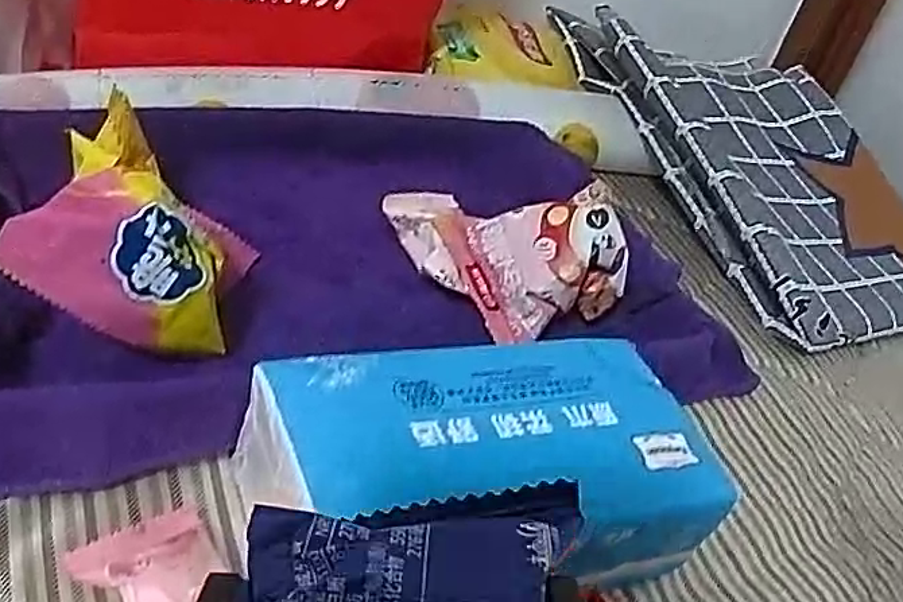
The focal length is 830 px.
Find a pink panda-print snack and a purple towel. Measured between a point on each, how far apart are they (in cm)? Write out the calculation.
Pink panda-print snack: at (523, 259), depth ≈ 37.7 cm
Purple towel: at (322, 275), depth ≈ 39.1 cm
Offset across the image ≈ 9.4 cm
Depth offset = 39.1 - 37.7 = 1.4 cm
Straight-line distance = √(offset across the image² + depth offset²) = √(9.4² + 1.4²) = 9.5 cm
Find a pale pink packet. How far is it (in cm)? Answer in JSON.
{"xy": [147, 570], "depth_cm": 23.8}
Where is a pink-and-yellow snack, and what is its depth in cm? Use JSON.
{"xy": [135, 259], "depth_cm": 28.0}
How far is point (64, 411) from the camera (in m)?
0.26
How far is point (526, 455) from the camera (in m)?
0.26
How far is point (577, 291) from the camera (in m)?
0.38
